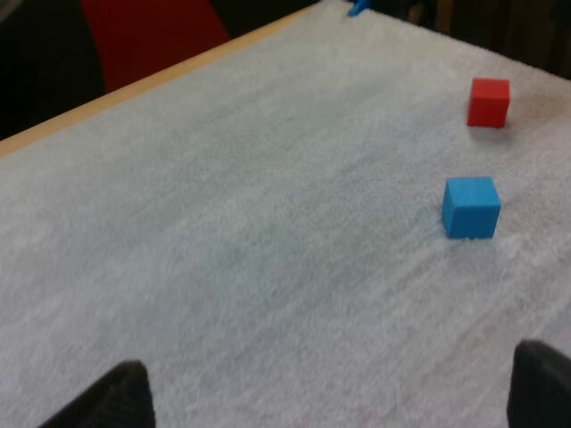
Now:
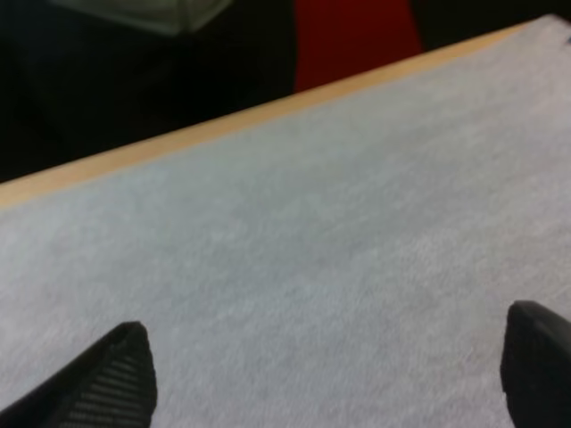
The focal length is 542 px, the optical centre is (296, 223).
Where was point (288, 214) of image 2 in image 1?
[94, 207]
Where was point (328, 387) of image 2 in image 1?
[143, 353]
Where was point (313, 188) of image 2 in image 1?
[119, 179]
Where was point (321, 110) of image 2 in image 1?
[124, 107]
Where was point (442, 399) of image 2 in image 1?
[252, 334]
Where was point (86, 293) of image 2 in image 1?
out of view
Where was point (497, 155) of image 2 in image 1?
[292, 118]
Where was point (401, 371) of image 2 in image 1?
[213, 320]
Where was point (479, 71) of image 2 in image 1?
[271, 49]
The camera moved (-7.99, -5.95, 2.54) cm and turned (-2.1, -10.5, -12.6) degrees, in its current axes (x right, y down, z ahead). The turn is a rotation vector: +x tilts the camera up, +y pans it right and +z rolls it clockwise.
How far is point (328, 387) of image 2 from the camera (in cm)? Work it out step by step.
Match in image 1: (143, 353)
Lens distortion: small
Corrected for the turn = (143, 353) rotated by (2.1, 10.5, 12.6) degrees = (225, 304)
Parallax in x = 225 − 328 = -103 px
Pixels from centre = 225 − 296 = -71 px
Depth = (focal length × move right − pixels from centre × move ahead) / parallax = (542 × (-7.99) − (-71) × 2.54) / (-103) = (-4330.58 − (-180.34)) / (-103) = -4150.24 / (-103) = 40.3 cm
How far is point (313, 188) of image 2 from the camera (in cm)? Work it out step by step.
Match in image 1: (119, 179)
Lens distortion: small
Corrected for the turn = (119, 179) rotated by (2.1, 10.5, 12.6) degrees = (238, 135)
Parallax in x = 238 − 313 = -75 px
Pixels from centre = 238 − 296 = -58 px
Depth = (focal length × move right − pixels from centre × move ahead) / parallax = (542 × (-7.99) − (-58) × 2.54) / (-75) = (-4330.58 − (-147.32)) / (-75) = -4183.26 / (-75) = 55.8 cm
